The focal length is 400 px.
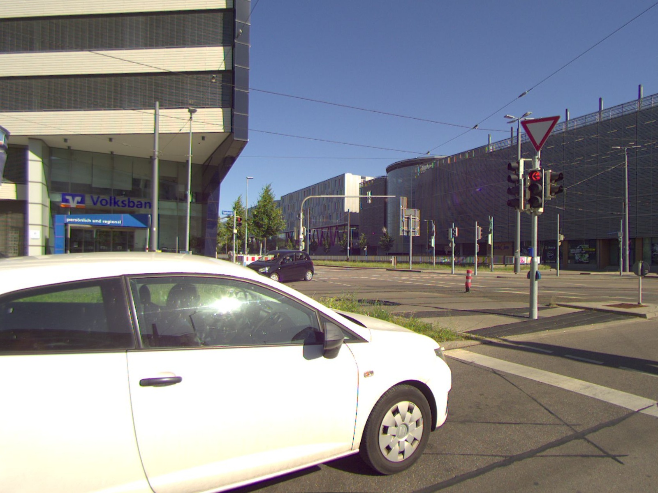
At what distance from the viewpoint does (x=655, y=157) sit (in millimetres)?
54169

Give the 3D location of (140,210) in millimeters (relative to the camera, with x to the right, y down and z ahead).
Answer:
(-13711, -2501, 29731)

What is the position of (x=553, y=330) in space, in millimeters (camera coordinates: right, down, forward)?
(4083, 1479, 7260)

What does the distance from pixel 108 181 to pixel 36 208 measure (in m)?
5.15

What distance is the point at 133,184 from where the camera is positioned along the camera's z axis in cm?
3554

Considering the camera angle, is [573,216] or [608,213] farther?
[573,216]

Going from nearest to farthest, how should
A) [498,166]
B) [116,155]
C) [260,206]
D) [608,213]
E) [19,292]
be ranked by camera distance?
[19,292] < [116,155] < [260,206] < [608,213] < [498,166]

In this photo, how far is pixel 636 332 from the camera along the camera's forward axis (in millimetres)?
7234

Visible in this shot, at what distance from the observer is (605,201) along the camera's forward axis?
197 ft

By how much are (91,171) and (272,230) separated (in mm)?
14385

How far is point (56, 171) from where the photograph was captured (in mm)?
29698

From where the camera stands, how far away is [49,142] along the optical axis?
28882 mm

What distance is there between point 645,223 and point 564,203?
1217 cm

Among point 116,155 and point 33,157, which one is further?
point 116,155

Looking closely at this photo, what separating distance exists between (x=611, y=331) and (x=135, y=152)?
1278 inches

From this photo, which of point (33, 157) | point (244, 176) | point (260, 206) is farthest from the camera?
point (244, 176)

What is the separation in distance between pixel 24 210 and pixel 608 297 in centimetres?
3514

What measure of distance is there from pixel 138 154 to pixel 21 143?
7335 mm

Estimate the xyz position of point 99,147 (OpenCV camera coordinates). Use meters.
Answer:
(-16.83, -6.96, 30.15)

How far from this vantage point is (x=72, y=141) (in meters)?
28.3

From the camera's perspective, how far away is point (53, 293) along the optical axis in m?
2.04

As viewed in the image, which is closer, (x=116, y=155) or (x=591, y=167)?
(x=116, y=155)

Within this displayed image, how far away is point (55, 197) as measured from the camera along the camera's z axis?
29.7 m
